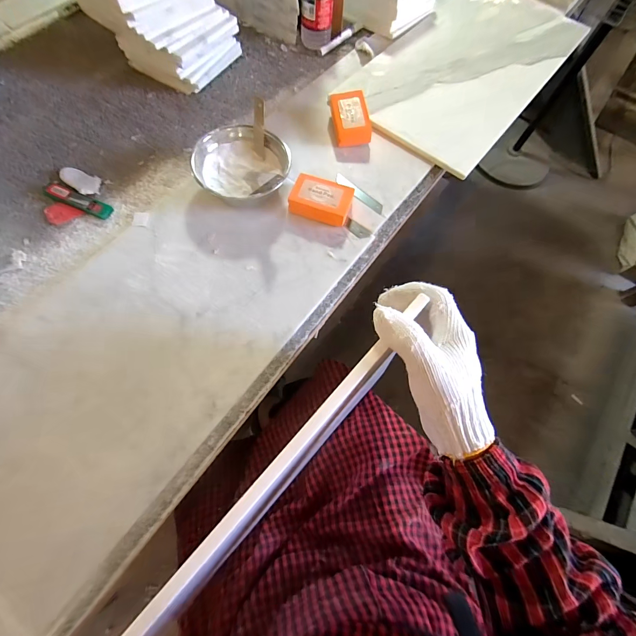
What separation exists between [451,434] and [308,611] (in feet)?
0.917

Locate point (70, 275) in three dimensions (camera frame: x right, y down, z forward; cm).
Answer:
(-35.0, -6.1, 45.9)

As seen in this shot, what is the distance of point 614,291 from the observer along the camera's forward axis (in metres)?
1.506

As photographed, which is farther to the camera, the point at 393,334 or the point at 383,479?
the point at 383,479

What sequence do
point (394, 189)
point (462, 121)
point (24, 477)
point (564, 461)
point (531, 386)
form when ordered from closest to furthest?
point (24, 477) → point (394, 189) → point (462, 121) → point (564, 461) → point (531, 386)

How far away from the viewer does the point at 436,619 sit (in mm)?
358

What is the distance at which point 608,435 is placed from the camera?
1107 mm

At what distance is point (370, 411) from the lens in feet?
1.713

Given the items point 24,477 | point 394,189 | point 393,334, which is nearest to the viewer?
point 393,334

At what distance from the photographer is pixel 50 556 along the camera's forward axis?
0.351 metres

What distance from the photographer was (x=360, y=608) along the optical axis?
346 millimetres

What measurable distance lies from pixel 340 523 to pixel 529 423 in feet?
3.677

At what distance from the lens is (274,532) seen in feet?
1.556

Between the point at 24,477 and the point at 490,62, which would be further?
the point at 490,62

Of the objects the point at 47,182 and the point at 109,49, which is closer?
the point at 47,182

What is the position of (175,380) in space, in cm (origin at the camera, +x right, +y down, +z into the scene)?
(-18.3, 8.0, 41.9)

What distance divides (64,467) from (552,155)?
2.440m

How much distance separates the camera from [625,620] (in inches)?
9.57

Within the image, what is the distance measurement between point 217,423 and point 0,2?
98.6 cm

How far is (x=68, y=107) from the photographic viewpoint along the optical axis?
1.927ft

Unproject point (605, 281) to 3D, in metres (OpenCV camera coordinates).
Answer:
(1.352, -0.172, 1.535)

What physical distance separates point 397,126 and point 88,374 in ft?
2.072

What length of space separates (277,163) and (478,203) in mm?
1526
